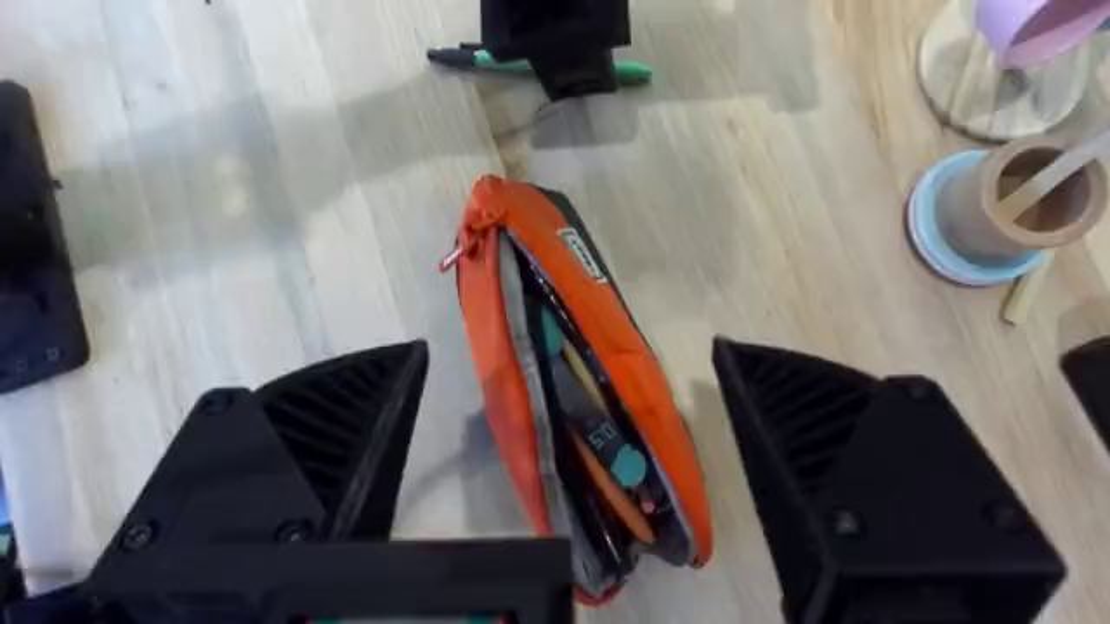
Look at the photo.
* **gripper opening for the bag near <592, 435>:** 3.5 in
